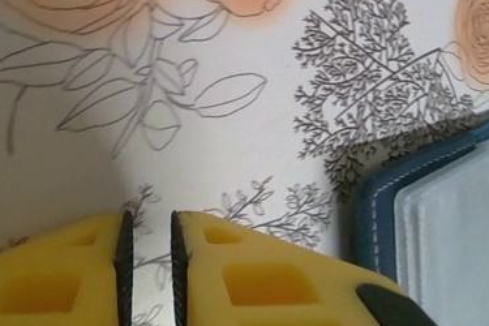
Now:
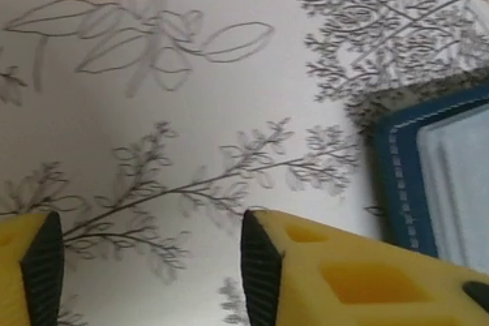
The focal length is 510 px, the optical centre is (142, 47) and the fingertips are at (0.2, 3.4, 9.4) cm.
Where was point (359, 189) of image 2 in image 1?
[328, 247]
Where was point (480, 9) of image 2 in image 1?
[448, 63]
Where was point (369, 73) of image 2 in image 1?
[349, 128]
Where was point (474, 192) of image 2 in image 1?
[435, 254]
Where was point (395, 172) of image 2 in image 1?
[373, 238]
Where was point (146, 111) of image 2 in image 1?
[130, 174]
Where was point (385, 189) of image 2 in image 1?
[359, 253]
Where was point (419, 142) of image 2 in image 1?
[395, 206]
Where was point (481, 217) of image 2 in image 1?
[439, 278]
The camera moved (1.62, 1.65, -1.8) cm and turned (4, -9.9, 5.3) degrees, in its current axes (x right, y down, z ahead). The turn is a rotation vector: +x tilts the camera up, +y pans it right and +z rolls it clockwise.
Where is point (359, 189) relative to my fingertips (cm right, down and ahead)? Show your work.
In image 1: (328, 247)
Lens distortion: small
Without the rotation = (328, 247) rotated by (-4, 9.9, -5.3) degrees = (466, 285)
Parallax in x = 466 − 359 = 107 px
Pixels from centre = 466 − 142 = 324 px
Depth = (focal length × move right − pixels from centre × move ahead) ÷ parallax = (510 × 1.62 − 324 × (-1.8)) ÷ 107 = (826.2 − (-583.2)) ÷ 107 = 1409.4 ÷ 107 = 13.2 cm
Right of the camera = (x − centre x) × depth ÷ focal length = (359 − 142) × 13.2 ÷ 510 = 5.6 cm
Down from the camera = (y − centre y) × depth ÷ focal length = (189 − 47) × 13.2 ÷ 510 = 3.7 cm
From the fingertips = (right, down, depth) − fingertips = (5.6, 3.7, 13.2) − (0.2, 3.4, 9.4) = (5.4, 0.3, 3.8) cm
If I closed now, would that point be between the fingertips? no
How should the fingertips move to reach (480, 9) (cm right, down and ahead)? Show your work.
In image 1: (448, 63)
Lens distortion: small
Without the rotation = (448, 63) rotated by (-4, 9.9, -5.3) degrees = (586, 67)
Parallax in x = 586 − 480 = 106 px
Pixels from centre = 586 − 142 = 444 px
Depth = (focal length × move right − pixels from centre × move ahead) ÷ parallax = (510 × 1.62 − 444 × (-1.8)) ÷ 106 = (826.2 − (-799.2)) ÷ 106 = 1625.4 ÷ 106 = 15.3 cm
Right of the camera ≈ 10.3 cm
Down from the camera ≈ -1.2 cm
From the fingertips = (right, down, depth) − fingertips = (10.3, -1.2, 15.3) − (0.2, 3.4, 9.4) = (10.1, -4.6, 5.9) cm
If I closed now, would that point be between the fingertips? no
